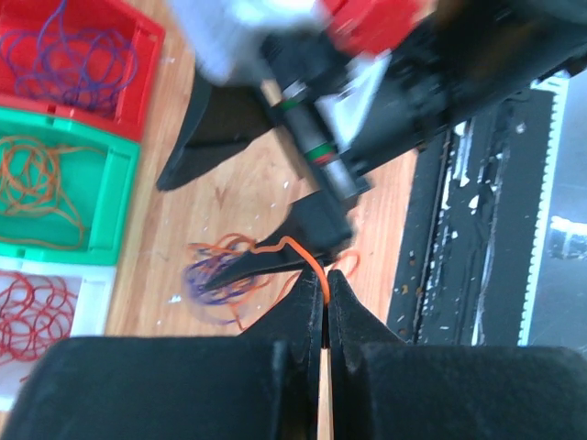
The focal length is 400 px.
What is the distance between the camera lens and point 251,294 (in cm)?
42.5

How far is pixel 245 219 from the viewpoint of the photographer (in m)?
0.428

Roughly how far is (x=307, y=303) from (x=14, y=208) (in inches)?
16.56

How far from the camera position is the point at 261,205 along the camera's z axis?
43.0 centimetres

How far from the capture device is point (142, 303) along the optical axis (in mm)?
420

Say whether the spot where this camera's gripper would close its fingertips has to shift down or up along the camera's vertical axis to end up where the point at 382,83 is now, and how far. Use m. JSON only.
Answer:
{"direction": "up", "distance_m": 0.081}

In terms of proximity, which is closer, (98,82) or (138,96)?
(138,96)

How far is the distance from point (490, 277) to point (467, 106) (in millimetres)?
311

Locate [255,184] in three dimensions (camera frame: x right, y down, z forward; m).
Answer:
(-0.040, -0.038, 0.431)

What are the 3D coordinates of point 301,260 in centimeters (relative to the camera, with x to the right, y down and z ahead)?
(0.4, 1.9, 18.0)

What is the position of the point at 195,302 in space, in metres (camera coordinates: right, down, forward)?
(-0.101, 0.086, 0.422)

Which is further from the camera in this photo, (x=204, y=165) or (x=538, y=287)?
(x=538, y=287)

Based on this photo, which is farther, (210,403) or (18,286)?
(18,286)

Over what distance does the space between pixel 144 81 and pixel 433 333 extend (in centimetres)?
40.0

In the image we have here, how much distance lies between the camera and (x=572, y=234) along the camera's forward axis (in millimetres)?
438

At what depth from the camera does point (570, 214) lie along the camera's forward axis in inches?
17.31

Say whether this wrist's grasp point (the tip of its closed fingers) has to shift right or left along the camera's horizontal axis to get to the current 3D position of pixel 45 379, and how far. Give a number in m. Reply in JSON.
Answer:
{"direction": "left", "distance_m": 0.032}

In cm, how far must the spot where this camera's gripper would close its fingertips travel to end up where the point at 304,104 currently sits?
6.7

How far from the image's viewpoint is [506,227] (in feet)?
1.430

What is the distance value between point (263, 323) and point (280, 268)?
0.121 meters

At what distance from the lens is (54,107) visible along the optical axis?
353 mm

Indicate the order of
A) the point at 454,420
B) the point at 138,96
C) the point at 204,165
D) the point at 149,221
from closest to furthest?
the point at 454,420, the point at 204,165, the point at 138,96, the point at 149,221

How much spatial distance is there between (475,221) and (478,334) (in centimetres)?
12.7

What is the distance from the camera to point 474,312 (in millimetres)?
430

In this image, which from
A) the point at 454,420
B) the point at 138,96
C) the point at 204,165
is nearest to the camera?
the point at 454,420

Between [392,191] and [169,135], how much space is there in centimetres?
24.7

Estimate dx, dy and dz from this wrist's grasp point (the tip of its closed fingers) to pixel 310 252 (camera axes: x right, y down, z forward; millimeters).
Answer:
(-5, -7, 13)
